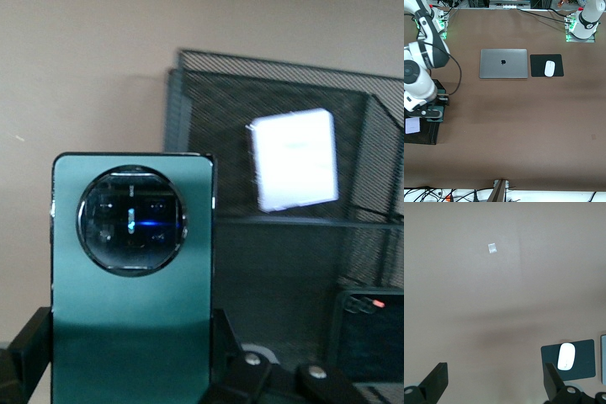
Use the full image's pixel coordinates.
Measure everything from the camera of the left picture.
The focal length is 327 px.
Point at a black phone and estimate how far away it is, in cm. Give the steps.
Pixel: (375, 332)
Edges: (361, 382), (380, 287)
Size in the image = √((380 - 361)² + (382 - 287)²) = 97 px
Real size ≈ 8.4 cm
Distance = focal length × real size / size in the image = 327 × 8.4 / 97 = 28.3 cm
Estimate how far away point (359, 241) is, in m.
0.393
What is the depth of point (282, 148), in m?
0.294
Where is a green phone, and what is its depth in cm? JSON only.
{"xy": [131, 278], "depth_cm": 13.8}
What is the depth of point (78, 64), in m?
0.338
